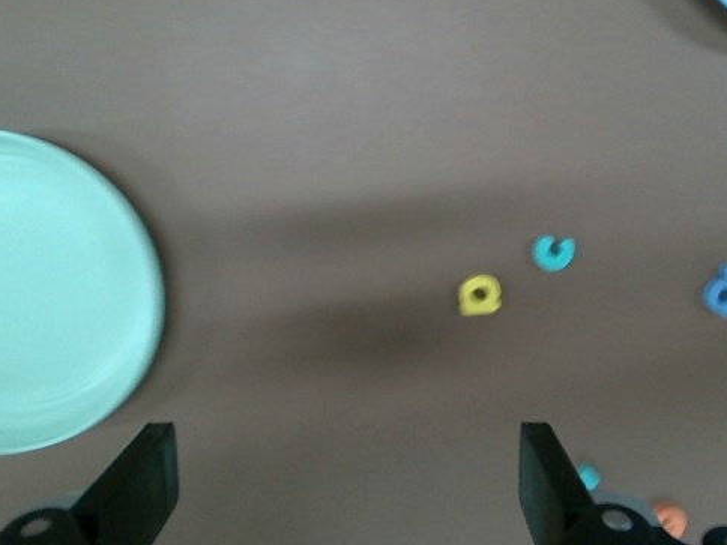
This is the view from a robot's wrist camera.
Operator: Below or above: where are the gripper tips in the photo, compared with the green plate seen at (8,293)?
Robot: In the photo, the gripper tips are below the green plate seen at (8,293).
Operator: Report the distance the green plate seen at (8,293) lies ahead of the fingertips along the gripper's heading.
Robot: The green plate seen at (8,293) is 21.4 cm ahead.
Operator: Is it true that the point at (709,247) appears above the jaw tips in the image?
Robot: Yes.
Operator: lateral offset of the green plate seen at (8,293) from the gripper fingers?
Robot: Something like 23.8 cm left.
